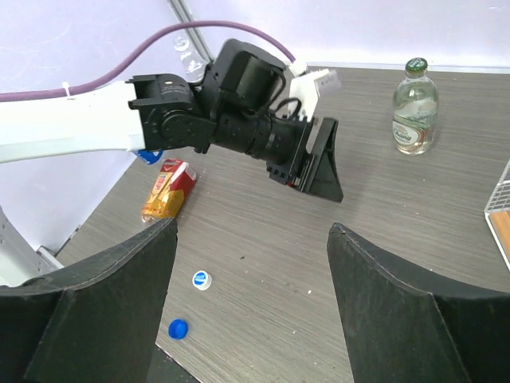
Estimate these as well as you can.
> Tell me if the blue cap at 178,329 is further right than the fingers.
No.
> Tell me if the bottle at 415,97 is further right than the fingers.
Yes.
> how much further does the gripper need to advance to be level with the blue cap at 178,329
Around 2.8 inches.
